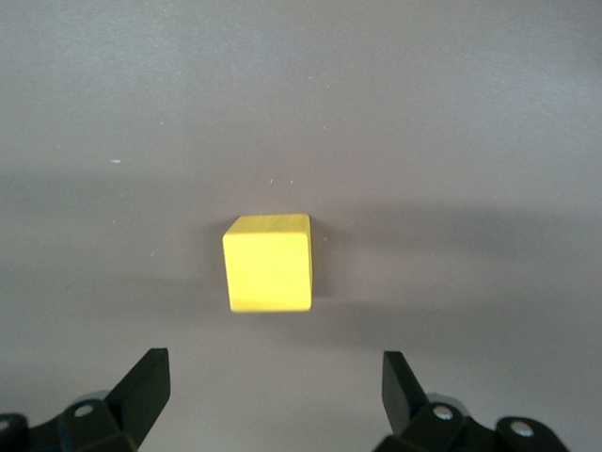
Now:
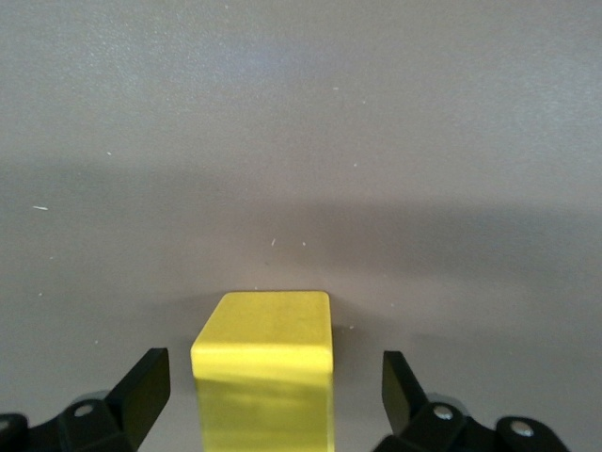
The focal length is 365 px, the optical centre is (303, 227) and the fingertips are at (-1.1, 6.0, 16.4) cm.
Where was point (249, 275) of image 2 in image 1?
[255, 204]
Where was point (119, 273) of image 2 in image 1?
[167, 206]
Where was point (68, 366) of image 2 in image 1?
[132, 273]
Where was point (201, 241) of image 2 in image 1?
[223, 181]
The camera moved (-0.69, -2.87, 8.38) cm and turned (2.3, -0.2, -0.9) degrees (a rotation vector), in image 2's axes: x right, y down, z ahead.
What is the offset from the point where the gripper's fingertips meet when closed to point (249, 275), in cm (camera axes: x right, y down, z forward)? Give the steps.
Match in image 1: (255, 204)
Lens distortion: small
With the camera's turn undone = (255, 204) rotated by (-2.3, 0.2, 0.9) degrees = (257, 218)
Parallax in y = 218 - 275 = -57 px
Pixels from centre = 218 - 227 = -9 px
Depth = (focal length * move down - pixels from centre * move ahead) / parallax = (365 * (-2.87) - (-9) * 8.38) / (-57) = (-1047.55 - (-75.42)) / (-57) = -972.13 / (-57) = 17.1 cm
Right of the camera = (x - centre x) * depth / focal length = (249 - 303) * 17.1 / 365 = -2.5 cm
Down from the camera = (y - centre y) * depth / focal length = (275 - 227) * 17.1 / 365 = 2.2 cm
From the fingertips = (right, down, depth) - fingertips = (-2.5, 2.2, 17.1) - (-1.1, 6.0, 16.4) = (-1.4, -3.8, 0.7) cm
Between the fingers? no
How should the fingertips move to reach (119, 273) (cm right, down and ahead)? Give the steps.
Match in image 1: (167, 206)
Lens distortion: small
With the camera's turn undone = (167, 206) rotated by (-2.3, 0.2, 0.9) degrees = (169, 219)
Parallax in y = 219 - 273 = -54 px
Pixels from centre = 219 - 227 = -8 px
Depth = (focal length * move down - pixels from centre * move ahead) / parallax = (365 * (-2.87) - (-8) * 8.38) / (-54) = (-1047.55 - (-67.04)) / (-54) = -980.51 / (-54) = 18.2 cm
Right of the camera = (x - centre x) * depth / focal length = (119 - 303) * 18.2 / 365 = -9.2 cm
Down from the camera = (y - centre y) * depth / focal length = (273 - 227) * 18.2 / 365 = 2.3 cm
From the fingertips = (right, down, depth) - fingertips = (-9.2, 2.3, 18.2) - (-1.1, 6.0, 16.4) = (-8.1, -3.7, 1.8) cm
Between the fingers? no
